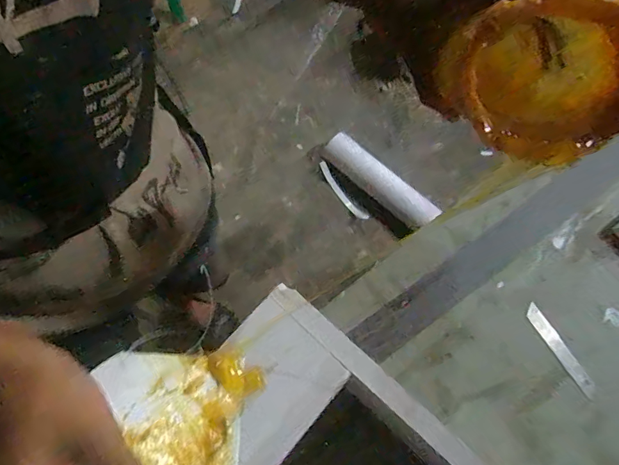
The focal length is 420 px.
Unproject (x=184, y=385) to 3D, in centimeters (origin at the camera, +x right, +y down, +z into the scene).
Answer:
(-8.9, 10.7, 29.4)

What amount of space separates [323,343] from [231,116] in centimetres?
128.5

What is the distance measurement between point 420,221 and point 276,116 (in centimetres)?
62.1

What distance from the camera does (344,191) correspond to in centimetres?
141.4

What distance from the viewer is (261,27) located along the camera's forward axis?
1570 millimetres

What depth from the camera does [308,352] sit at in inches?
13.21

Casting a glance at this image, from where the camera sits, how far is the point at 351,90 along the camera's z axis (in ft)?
5.379

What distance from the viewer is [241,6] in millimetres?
1582

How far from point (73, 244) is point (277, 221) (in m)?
1.092

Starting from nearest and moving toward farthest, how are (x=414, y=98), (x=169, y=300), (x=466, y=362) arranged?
1. (x=466, y=362)
2. (x=169, y=300)
3. (x=414, y=98)

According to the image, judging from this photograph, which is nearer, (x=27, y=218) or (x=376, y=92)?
(x=27, y=218)

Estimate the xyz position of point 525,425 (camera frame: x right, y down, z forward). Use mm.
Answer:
(220, 197, 459)

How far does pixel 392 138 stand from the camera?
158.3 centimetres

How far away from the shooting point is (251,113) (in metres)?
1.488

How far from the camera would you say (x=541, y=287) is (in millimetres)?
511

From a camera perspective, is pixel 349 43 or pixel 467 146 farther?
pixel 349 43

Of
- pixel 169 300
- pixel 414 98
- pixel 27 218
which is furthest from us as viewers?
pixel 414 98

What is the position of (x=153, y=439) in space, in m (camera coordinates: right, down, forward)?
(-0.103, 0.135, 0.273)

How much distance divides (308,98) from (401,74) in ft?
1.187

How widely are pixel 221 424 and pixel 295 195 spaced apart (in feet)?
3.865

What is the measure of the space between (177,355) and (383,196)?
1.141 m

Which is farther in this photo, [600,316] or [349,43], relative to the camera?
[349,43]

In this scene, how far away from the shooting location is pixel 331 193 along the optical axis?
1.427 m
